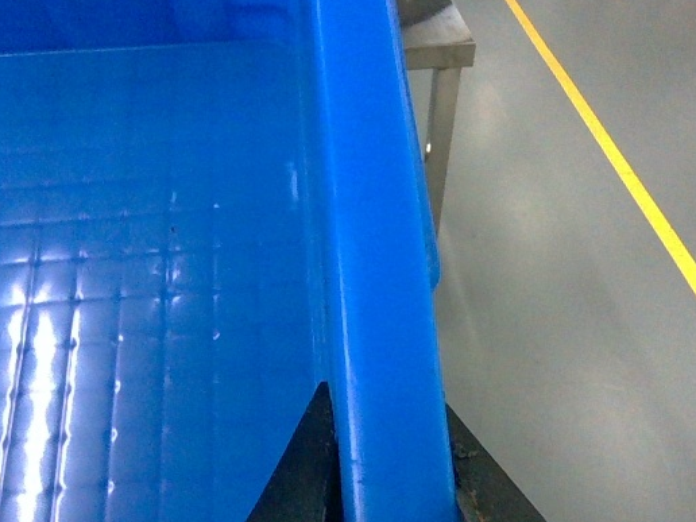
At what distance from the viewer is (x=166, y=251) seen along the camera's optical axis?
0.830 ft

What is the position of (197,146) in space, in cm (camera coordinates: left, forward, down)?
(7.5, 26.9, -5.7)

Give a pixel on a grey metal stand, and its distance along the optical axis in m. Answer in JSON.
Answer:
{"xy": [439, 72], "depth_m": 0.891}

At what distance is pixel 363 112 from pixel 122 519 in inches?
7.78

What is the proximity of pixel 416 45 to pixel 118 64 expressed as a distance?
0.660m

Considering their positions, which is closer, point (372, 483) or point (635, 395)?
point (372, 483)

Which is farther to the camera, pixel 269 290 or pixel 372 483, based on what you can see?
pixel 269 290

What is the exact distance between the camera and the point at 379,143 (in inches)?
3.68

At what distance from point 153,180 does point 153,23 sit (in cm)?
7.5

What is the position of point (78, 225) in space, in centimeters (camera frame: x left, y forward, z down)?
(13.4, 26.5, -1.7)

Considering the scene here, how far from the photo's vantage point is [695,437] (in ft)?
3.893

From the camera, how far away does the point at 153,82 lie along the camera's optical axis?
270 millimetres

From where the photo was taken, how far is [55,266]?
25.4 cm

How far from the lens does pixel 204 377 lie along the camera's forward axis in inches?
8.64

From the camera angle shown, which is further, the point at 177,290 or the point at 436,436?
the point at 177,290

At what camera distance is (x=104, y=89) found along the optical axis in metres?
0.284

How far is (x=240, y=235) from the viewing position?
0.831 feet

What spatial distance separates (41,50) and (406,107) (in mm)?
274
